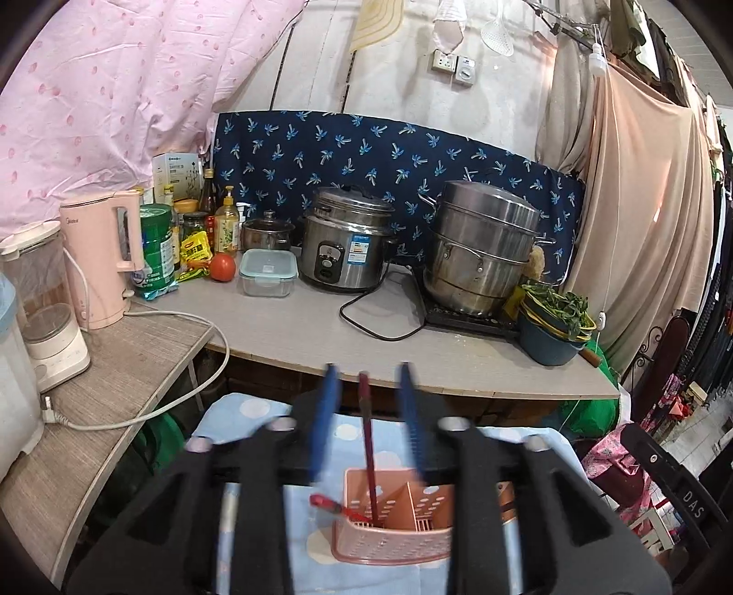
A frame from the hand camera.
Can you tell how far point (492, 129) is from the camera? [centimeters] Roughly 90.3 cm from the viewpoint.
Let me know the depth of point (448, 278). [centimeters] Its depth is about 68.5 cm.
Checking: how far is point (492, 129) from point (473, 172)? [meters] ~0.269 m
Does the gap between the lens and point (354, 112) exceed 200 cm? no
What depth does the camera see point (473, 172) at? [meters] Close to 0.872 m.
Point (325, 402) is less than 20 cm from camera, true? yes
